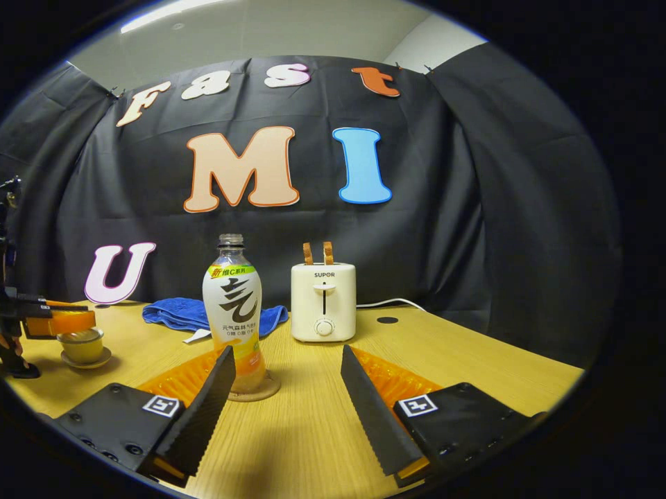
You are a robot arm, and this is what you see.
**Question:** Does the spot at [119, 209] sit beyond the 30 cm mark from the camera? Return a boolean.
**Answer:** True

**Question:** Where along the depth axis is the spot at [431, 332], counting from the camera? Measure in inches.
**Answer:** I'd say 18.0 in.

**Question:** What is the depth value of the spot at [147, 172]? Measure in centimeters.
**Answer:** Estimated at 61.1 cm.

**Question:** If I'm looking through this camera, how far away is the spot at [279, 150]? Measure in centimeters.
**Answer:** 66.2 cm, roughly.

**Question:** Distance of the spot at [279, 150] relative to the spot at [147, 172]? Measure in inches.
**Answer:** About 21.9 in apart.

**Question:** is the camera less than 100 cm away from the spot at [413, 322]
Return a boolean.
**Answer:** True

